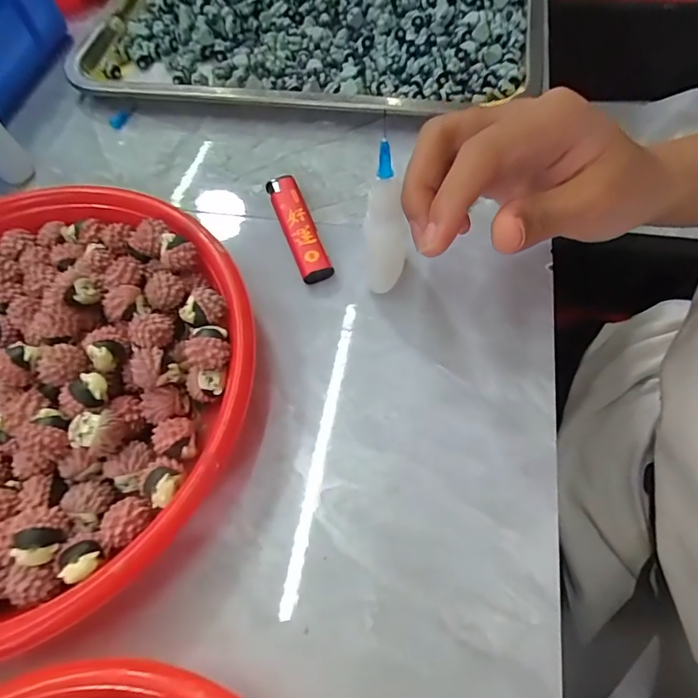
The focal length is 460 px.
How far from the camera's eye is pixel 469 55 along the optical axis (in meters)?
0.330

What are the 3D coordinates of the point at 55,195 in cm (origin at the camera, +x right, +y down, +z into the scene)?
(-17.2, -9.0, 26.7)

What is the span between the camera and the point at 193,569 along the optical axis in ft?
0.645

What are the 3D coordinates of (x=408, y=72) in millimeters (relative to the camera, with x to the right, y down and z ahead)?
(43, -197, 325)

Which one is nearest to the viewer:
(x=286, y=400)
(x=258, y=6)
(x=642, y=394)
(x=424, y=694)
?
(x=424, y=694)

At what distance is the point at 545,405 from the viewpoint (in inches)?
8.60

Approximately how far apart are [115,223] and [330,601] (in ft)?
0.776

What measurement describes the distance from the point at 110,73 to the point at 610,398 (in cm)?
45.6

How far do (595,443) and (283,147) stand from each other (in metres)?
0.303

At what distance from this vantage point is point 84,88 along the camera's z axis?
33.2 cm

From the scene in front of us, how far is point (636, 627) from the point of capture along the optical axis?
10.63 inches

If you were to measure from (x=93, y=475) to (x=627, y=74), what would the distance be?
0.888 metres

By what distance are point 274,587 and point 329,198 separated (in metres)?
0.222

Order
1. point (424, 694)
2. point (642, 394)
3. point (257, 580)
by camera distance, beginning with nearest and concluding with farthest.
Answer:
point (424, 694) < point (257, 580) < point (642, 394)

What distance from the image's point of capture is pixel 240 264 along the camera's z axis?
262mm

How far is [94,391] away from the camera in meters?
0.205

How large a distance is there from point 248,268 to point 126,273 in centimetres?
6.3

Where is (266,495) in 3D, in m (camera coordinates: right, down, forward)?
(-0.038, 0.067, 0.208)

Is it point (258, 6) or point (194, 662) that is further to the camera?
point (258, 6)

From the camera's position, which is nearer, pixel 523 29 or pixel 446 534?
pixel 446 534

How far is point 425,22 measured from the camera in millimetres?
348

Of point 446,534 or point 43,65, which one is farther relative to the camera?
point 43,65

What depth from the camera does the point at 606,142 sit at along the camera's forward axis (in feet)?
0.601
